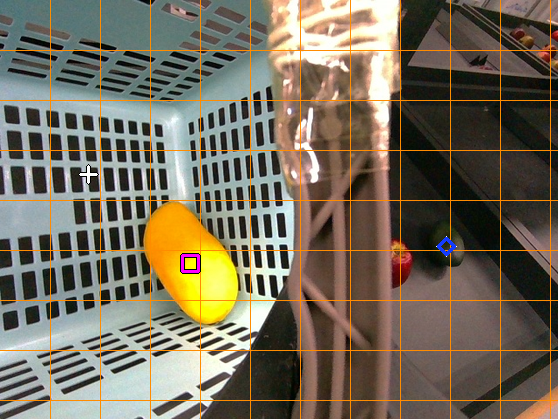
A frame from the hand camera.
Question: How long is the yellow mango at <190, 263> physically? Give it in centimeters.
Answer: Approximately 11.0 centimetres.

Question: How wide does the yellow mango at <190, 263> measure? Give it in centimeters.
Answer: Approximately 5.8 centimetres.

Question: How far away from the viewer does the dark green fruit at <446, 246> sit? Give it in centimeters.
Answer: Approximately 68.3 centimetres.

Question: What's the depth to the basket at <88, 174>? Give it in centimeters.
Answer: Approximately 28.7 centimetres.

